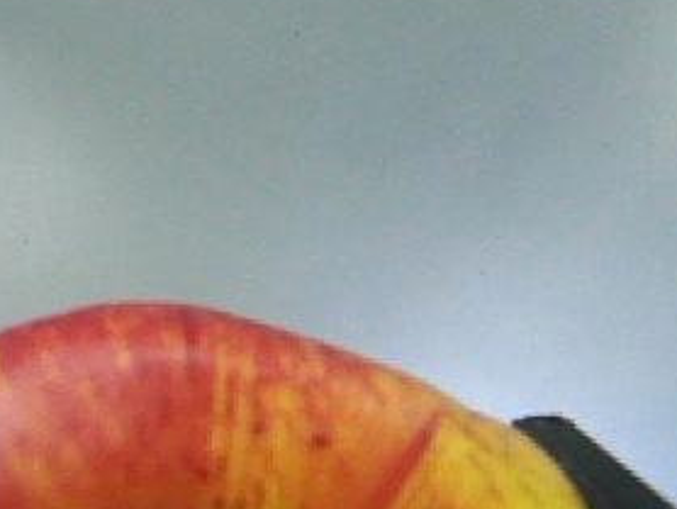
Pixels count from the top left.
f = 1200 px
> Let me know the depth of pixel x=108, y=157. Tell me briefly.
Pixel x=108, y=157 lies at roughly 1.31 meters from the camera.
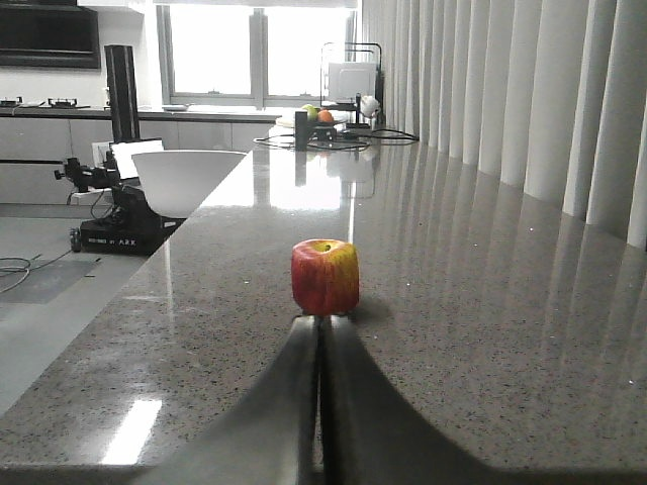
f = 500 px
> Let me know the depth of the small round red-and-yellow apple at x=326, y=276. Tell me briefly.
The small round red-and-yellow apple at x=326, y=276 lies at roughly 0.45 meters from the camera.
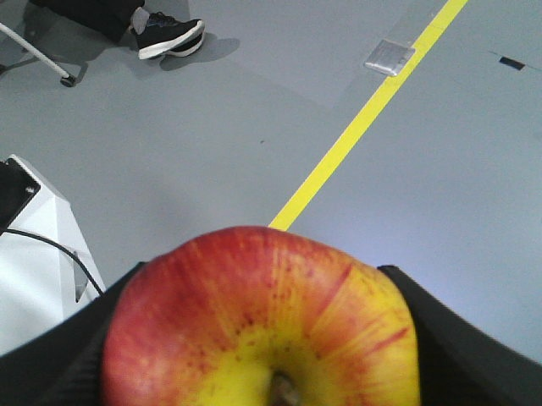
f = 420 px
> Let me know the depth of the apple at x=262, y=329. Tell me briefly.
The apple at x=262, y=329 lies at roughly 0.08 meters from the camera.
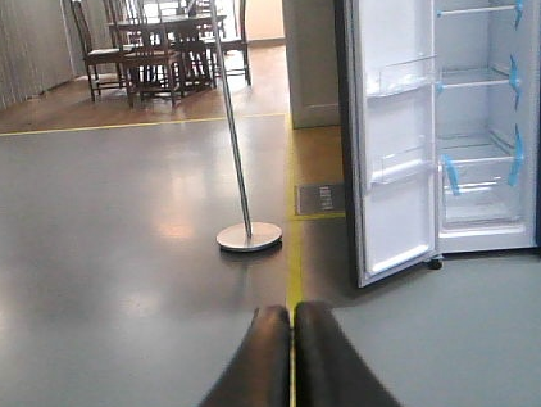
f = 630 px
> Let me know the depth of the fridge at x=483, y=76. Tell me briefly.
The fridge at x=483, y=76 lies at roughly 2.54 meters from the camera.
